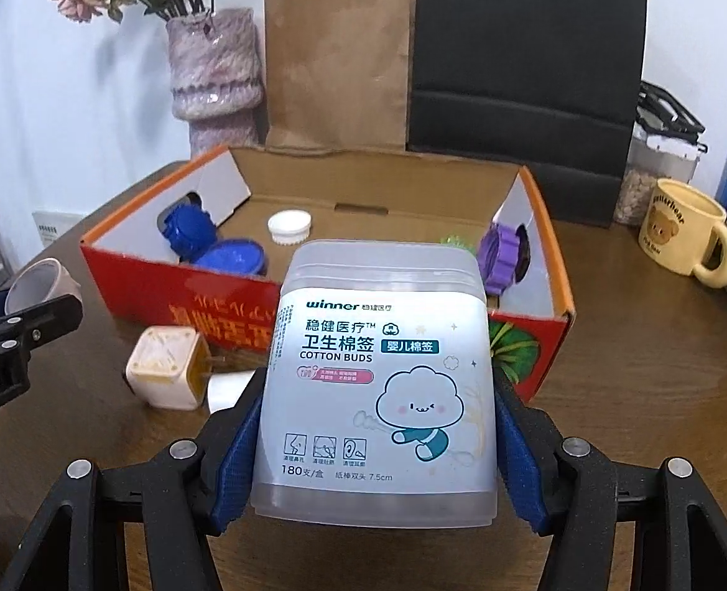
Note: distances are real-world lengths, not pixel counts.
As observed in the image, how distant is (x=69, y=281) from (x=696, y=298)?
0.500 metres

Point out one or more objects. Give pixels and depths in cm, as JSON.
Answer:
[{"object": "cream cube plug", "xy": [165, 369], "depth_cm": 18.9}, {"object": "yellow mug", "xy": [685, 236], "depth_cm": 28.2}]

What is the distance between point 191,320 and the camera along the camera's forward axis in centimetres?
23.3

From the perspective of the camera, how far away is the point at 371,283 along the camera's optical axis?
0.107 metres

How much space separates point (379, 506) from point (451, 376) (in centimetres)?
3.6

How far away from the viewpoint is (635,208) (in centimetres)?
36.6

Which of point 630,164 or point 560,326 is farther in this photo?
point 630,164

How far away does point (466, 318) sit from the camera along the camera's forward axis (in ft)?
0.329

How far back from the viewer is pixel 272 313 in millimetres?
204

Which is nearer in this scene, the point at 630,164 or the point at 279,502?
the point at 279,502

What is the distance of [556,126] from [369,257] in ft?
1.122

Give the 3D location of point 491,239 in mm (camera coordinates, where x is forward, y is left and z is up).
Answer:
(271, -95, 41)

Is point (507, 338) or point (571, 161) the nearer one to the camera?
point (507, 338)

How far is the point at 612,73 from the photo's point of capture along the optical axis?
0.921ft

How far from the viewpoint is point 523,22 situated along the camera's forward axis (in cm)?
28.4

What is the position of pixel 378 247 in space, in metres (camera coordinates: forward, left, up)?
(0.116, -0.005, 0.015)

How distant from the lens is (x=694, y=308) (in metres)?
0.262

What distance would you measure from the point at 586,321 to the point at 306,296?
243 millimetres
